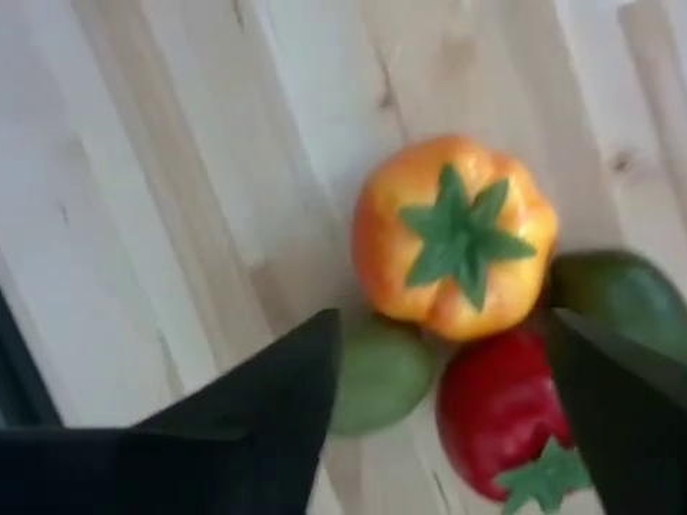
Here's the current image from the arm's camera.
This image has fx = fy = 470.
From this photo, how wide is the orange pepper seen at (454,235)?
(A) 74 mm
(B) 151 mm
(A)
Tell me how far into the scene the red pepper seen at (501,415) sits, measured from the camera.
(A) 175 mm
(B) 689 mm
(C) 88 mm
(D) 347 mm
(A)
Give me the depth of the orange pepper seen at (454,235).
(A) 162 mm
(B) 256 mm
(A)
